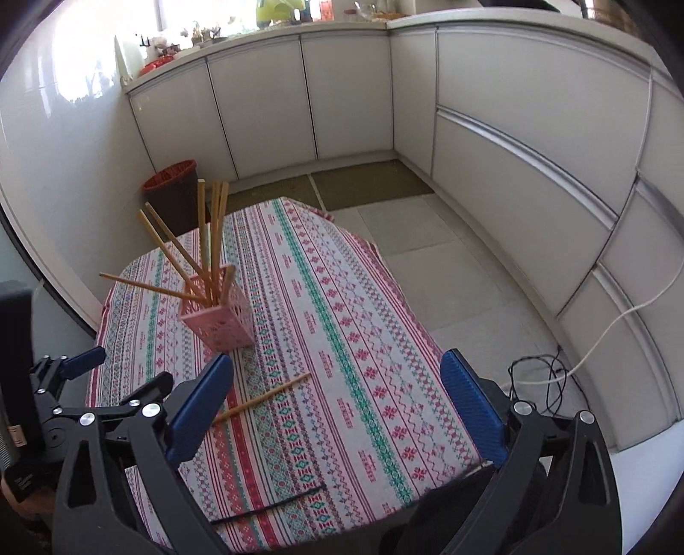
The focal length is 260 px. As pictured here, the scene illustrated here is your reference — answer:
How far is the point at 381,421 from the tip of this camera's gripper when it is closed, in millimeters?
199

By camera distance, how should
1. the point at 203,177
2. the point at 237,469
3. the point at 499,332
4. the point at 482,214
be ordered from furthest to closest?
the point at 203,177 > the point at 482,214 > the point at 499,332 > the point at 237,469

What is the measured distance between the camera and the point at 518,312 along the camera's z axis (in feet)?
2.064

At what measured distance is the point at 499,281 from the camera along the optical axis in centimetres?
71.2

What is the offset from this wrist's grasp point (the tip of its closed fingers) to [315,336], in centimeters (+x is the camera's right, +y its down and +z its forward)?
(-3.2, 3.9, 23.4)

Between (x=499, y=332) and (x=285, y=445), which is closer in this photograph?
(x=285, y=445)

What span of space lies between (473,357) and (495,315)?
15.5 centimetres

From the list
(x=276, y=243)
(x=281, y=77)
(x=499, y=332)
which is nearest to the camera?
(x=276, y=243)

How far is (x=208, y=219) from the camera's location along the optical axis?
3.517 feet

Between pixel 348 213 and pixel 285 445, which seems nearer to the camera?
pixel 285 445

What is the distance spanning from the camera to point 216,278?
1.042 ft

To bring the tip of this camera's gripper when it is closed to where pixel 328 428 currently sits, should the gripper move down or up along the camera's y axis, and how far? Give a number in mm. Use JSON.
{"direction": "down", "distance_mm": 135}

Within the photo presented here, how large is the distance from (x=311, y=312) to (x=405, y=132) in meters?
1.059

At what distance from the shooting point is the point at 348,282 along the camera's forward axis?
42.1cm

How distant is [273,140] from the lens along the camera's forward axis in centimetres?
107.1

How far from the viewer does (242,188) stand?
122.4 centimetres

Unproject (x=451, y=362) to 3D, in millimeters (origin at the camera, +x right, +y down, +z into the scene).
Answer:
(48, 34, 100)

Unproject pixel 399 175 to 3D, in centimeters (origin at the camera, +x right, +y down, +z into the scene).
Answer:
(30.3, -52.0, 118.4)

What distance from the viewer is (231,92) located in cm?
84.3

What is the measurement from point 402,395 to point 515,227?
0.590m

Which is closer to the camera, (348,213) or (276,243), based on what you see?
(276,243)

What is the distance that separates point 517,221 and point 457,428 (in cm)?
59.0

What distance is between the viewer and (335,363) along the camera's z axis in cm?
33.3

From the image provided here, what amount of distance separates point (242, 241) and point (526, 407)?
1.767 ft

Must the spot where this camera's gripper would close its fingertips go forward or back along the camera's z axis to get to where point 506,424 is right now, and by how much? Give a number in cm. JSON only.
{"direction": "back", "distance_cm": 6.8}

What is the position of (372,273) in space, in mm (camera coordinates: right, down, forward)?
(57, -15, 432)

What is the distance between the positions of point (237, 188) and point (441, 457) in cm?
134.5
